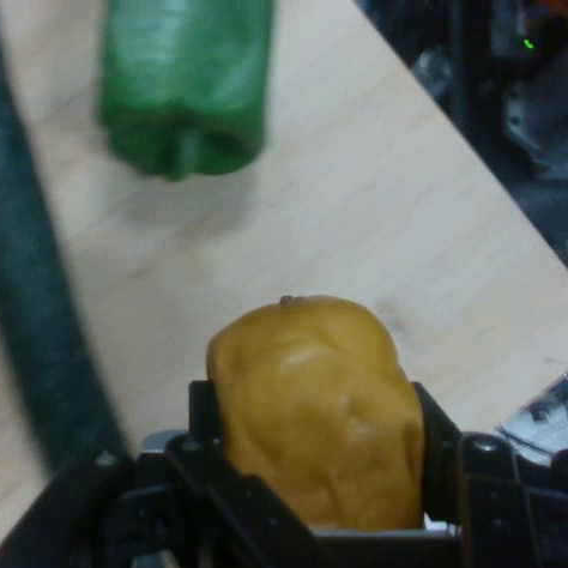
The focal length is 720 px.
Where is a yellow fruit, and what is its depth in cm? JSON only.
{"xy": [321, 410], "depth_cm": 14.8}
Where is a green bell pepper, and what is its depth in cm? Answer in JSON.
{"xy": [182, 96], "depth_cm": 25.8}
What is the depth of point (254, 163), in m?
0.33
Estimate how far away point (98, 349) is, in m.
0.32
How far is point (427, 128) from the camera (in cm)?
32.8
